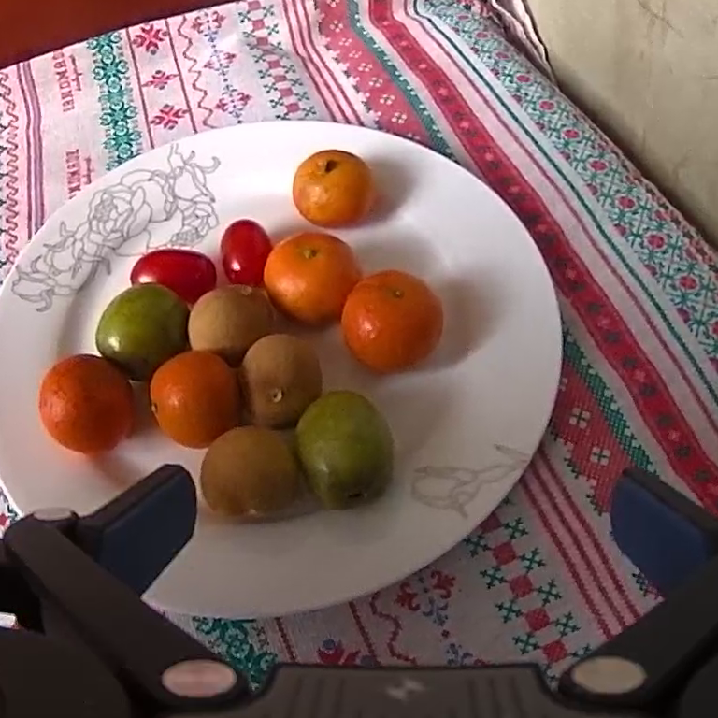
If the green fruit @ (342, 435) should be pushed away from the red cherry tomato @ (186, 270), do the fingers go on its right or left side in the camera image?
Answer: left
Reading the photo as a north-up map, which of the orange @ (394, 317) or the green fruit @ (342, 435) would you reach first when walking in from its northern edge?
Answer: the orange
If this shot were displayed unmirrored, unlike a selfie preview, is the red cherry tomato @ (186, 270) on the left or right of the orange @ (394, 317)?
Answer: left
